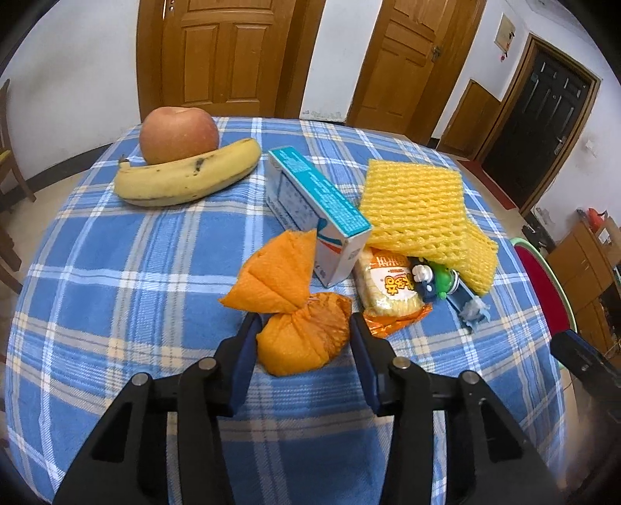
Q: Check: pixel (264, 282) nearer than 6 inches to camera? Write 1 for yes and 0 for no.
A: 1
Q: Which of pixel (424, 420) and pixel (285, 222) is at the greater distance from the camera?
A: Pixel (285, 222) is the farther one.
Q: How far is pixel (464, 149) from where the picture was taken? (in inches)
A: 83.1 inches, roughly.
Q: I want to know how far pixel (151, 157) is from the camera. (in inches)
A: Close to 6.2 inches.
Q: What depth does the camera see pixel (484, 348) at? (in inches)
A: Maybe 5.7 inches.
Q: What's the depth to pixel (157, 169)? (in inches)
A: Somewhere near 5.7 inches.
